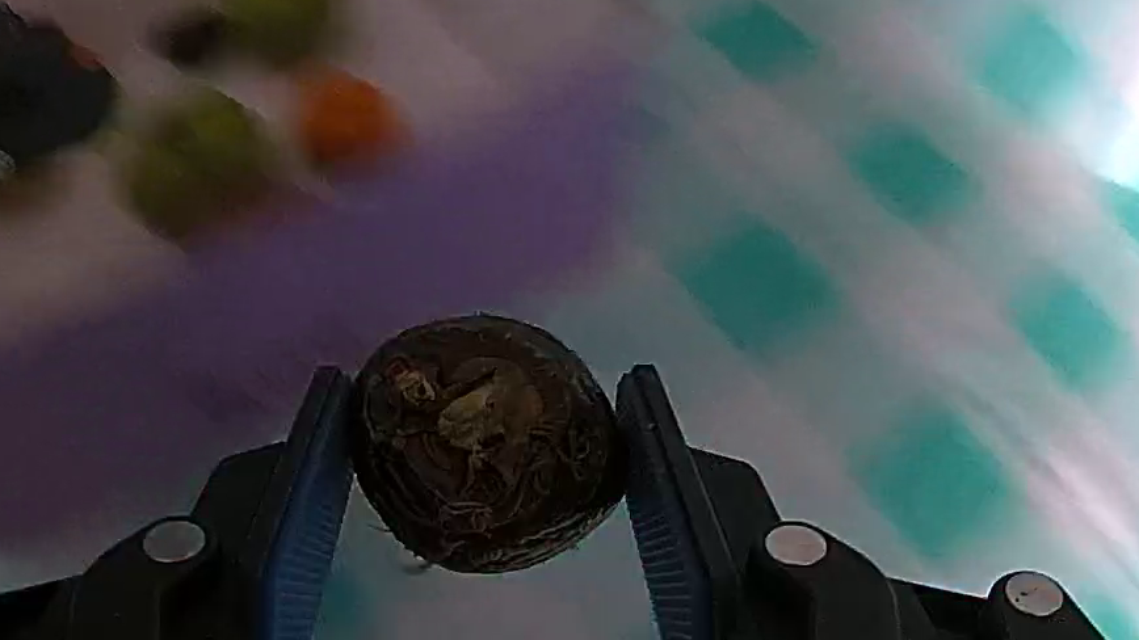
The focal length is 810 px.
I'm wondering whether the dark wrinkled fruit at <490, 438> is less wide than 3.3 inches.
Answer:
Yes.
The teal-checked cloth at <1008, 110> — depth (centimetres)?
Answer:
36.6 centimetres.
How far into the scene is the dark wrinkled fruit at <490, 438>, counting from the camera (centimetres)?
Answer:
10.3 centimetres.
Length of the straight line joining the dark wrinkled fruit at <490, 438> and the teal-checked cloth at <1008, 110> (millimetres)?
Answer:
394 millimetres.
